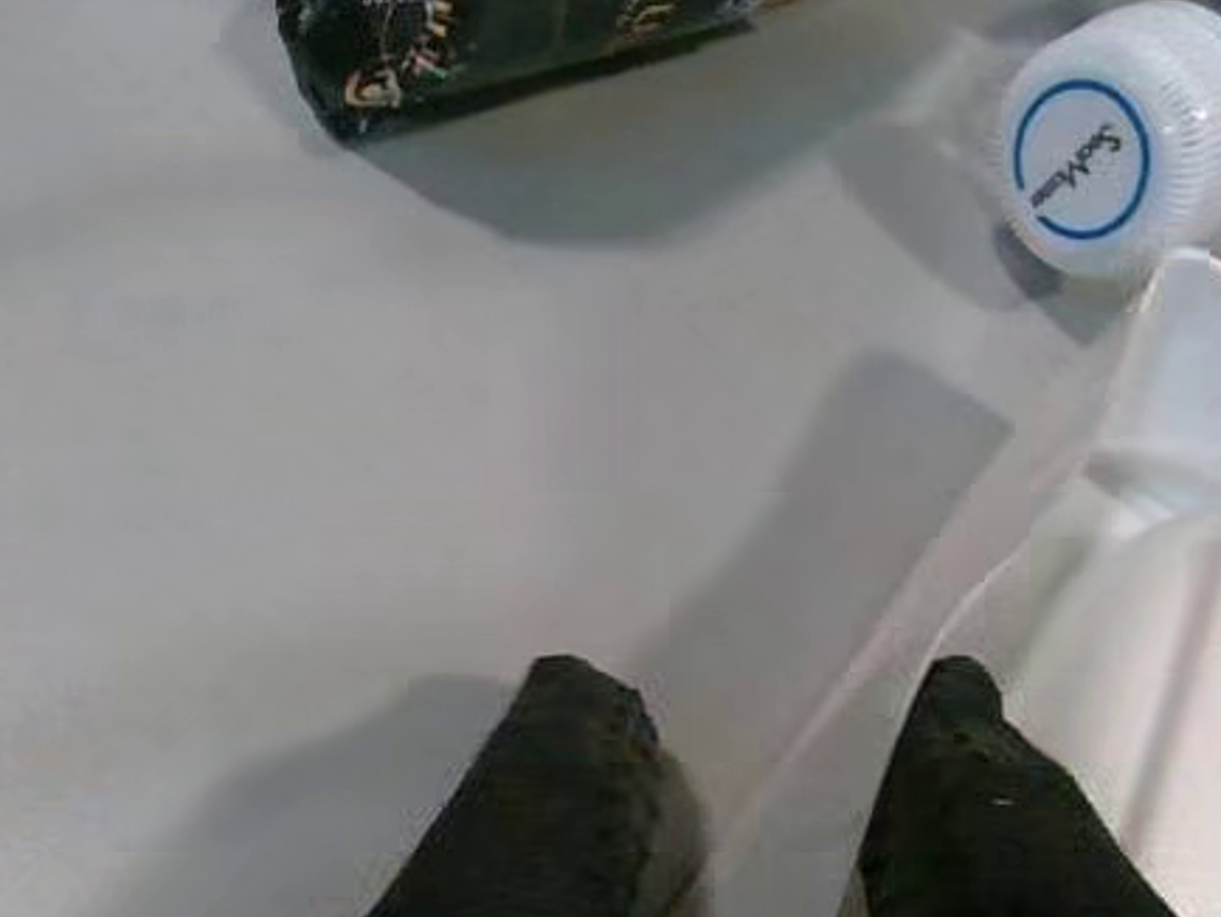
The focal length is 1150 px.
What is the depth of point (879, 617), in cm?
12.8
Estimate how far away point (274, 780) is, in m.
0.104
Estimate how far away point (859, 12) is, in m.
0.187
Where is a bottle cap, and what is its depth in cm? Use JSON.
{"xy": [1135, 122], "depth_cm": 14.6}
